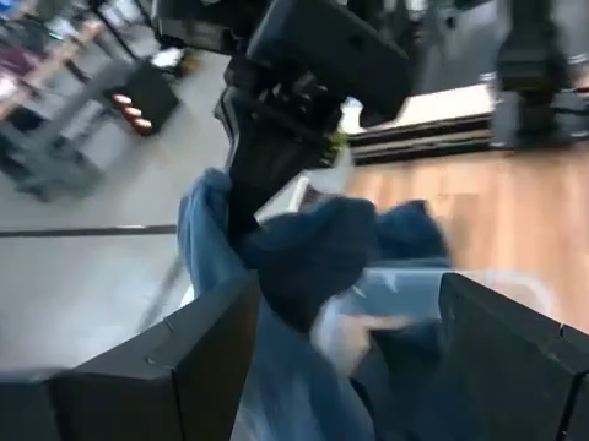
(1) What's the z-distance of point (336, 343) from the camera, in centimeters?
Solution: 36.8 centimeters.
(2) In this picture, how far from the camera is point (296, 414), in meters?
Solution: Around 0.181 meters.
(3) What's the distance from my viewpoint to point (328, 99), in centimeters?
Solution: It's 19.2 centimeters away.
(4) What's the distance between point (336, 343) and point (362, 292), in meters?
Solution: Roughly 0.058 meters in a straight line.
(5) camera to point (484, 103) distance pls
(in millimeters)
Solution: 670 millimeters.
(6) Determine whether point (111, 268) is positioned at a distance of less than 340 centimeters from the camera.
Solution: Yes
